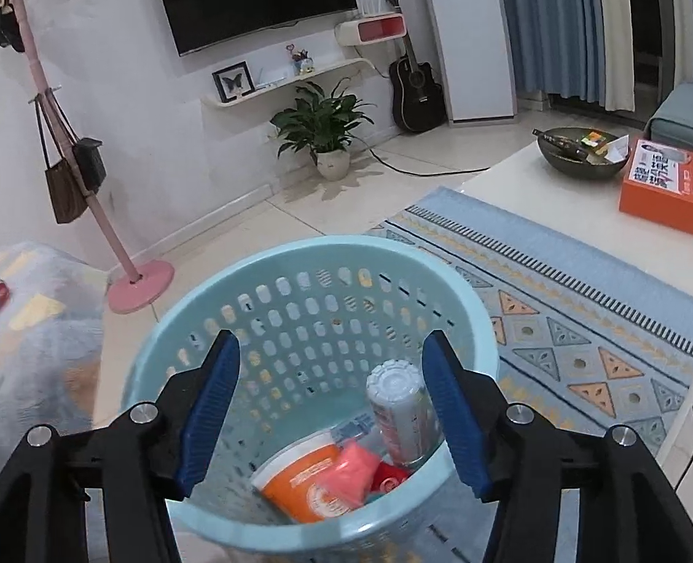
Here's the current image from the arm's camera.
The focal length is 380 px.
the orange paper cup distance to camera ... 0.329 m
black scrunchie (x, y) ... Not visible
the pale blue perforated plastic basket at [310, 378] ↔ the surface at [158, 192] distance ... 1.599 m
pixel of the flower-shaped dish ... Can't see any flower-shaped dish
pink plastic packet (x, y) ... [356, 470]
